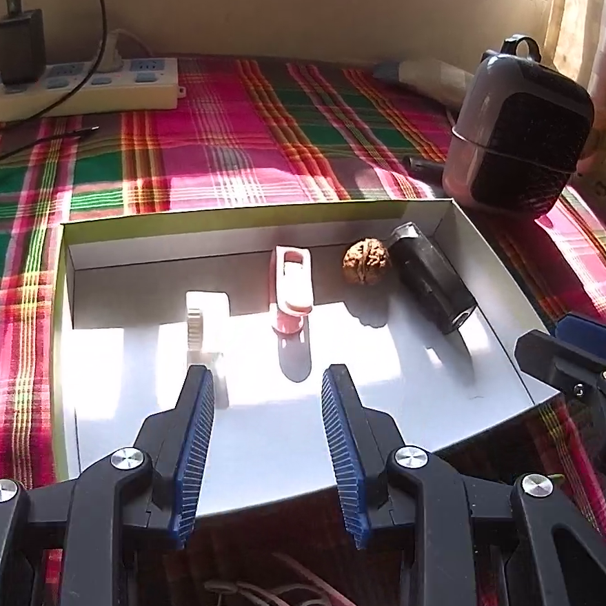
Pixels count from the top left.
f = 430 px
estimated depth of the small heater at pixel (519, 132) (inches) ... 10.2
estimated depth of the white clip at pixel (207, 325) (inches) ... 7.2
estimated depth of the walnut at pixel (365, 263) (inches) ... 9.0
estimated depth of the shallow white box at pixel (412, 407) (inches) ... 7.7
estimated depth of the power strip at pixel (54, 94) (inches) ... 12.5
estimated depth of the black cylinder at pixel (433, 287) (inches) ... 8.8
